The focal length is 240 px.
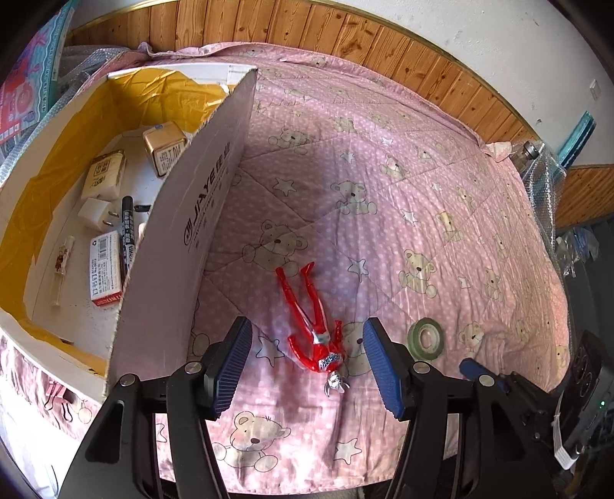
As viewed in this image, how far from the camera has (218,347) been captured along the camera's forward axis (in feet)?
0.282

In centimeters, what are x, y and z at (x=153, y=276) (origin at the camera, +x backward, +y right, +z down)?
(-9.5, -7.3, 0.8)

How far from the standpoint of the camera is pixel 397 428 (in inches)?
6.90

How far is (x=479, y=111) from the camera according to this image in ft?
1.684

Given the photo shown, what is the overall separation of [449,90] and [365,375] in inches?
31.39

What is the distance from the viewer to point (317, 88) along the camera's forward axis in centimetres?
43.6

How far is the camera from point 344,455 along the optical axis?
15.7cm

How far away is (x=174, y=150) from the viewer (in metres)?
0.217

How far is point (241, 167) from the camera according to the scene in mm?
273

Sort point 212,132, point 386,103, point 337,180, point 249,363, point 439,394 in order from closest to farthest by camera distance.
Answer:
point 439,394, point 212,132, point 249,363, point 337,180, point 386,103

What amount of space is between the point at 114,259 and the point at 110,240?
0.023 metres

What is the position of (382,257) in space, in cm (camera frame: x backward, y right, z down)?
(-26.4, 8.8, -0.3)

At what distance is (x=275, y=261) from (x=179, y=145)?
17.5 cm

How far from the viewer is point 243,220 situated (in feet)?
0.788

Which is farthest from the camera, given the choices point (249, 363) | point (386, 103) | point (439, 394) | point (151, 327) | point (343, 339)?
point (386, 103)

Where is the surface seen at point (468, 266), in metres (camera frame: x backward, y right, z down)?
(-0.303, 0.250, 0.009)

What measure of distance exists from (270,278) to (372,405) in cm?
15.6

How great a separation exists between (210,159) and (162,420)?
0.212 m

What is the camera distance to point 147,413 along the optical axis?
0.183 feet

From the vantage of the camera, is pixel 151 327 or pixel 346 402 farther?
pixel 346 402

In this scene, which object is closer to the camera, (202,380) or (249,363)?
(202,380)

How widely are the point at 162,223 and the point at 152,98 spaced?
0.849ft

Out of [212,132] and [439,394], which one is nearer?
[439,394]
